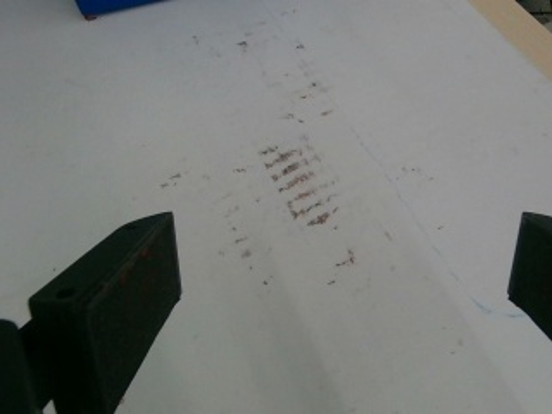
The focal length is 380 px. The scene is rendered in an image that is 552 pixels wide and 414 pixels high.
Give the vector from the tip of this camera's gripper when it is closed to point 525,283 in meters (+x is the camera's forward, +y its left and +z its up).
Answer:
(-0.026, -0.041, -0.012)

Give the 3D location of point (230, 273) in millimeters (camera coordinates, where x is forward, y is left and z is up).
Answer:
(236, 28, -41)

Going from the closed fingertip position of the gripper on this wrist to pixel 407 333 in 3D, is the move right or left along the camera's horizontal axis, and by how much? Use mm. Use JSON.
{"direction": "right", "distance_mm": 61}

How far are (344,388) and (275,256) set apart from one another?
88 millimetres

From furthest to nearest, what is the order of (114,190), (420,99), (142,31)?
(142,31)
(420,99)
(114,190)

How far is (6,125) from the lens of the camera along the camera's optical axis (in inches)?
11.26

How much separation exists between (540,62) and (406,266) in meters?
0.270

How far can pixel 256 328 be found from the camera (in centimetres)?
22.1

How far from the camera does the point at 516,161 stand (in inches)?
11.11

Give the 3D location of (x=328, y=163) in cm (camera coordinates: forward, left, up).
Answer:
(27.6, -4.0, 3.3)

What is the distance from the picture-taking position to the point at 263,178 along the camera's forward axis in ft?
0.884

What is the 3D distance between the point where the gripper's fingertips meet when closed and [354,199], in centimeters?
15.7

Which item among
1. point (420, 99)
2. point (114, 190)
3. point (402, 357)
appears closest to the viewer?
point (402, 357)

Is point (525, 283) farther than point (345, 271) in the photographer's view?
No

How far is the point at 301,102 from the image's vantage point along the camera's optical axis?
30.3 cm

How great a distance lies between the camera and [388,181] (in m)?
0.270

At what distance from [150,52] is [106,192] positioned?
0.136m

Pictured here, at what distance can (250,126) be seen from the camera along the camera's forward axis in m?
0.291

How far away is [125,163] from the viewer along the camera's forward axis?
27.3cm

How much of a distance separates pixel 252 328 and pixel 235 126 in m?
0.150

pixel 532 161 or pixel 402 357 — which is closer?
pixel 402 357

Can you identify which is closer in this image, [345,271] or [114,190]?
[345,271]

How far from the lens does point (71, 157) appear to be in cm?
27.4

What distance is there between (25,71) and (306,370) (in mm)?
309

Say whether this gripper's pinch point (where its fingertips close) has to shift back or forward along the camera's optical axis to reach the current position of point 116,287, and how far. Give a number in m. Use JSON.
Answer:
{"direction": "back", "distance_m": 0.042}

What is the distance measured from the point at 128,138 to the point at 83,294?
0.240 m

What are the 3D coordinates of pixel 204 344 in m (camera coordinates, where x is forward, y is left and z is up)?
(0.217, 0.040, -0.078)
